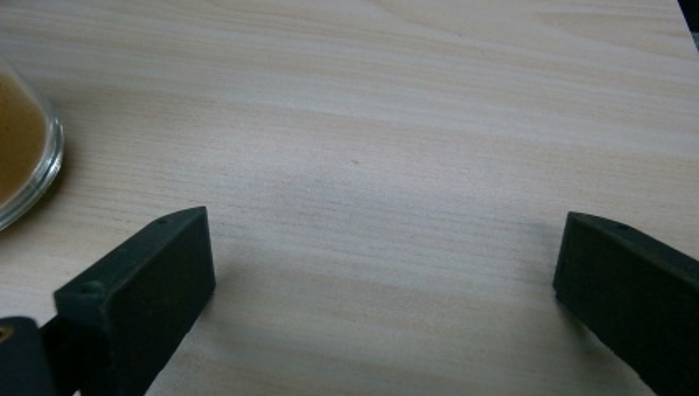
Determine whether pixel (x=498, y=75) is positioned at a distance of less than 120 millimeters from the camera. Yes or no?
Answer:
No
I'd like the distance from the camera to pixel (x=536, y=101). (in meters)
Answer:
The camera is 0.191 meters from pixel (x=536, y=101).
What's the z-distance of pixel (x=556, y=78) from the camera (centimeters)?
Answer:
Estimated at 20.0 centimeters.
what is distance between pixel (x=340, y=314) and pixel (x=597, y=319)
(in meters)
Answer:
That's roughly 0.082 meters.
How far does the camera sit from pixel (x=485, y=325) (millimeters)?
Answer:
Looks like 135 millimeters.
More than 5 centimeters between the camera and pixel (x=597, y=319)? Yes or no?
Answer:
Yes
